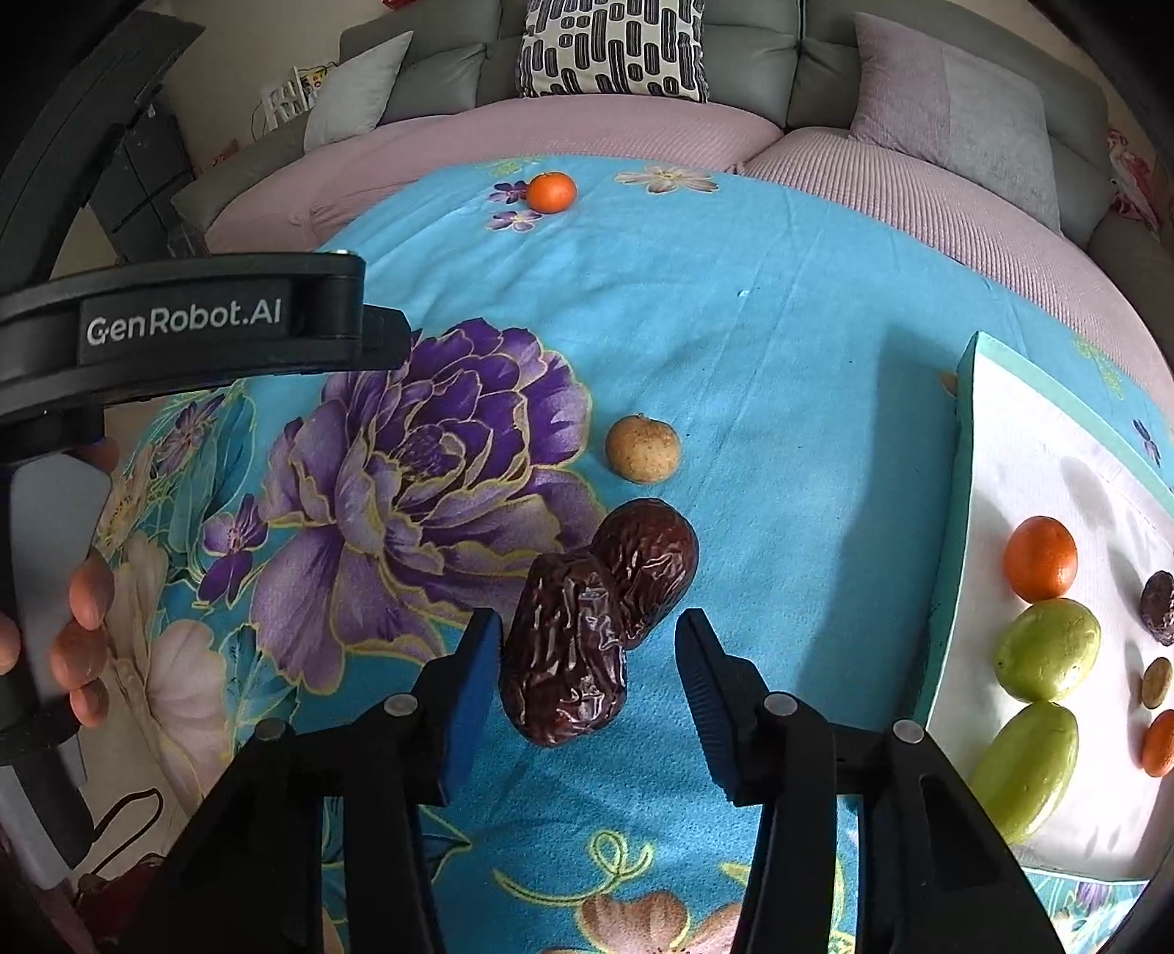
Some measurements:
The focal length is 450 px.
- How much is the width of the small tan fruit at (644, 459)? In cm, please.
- Looks like 3 cm.
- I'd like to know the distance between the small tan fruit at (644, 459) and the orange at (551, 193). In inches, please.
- I'd say 10 in.
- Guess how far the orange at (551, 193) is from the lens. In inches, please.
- Depth: 11 in.
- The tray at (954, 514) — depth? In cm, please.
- Around 13 cm.
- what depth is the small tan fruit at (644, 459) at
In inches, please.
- I'd say 6 in.
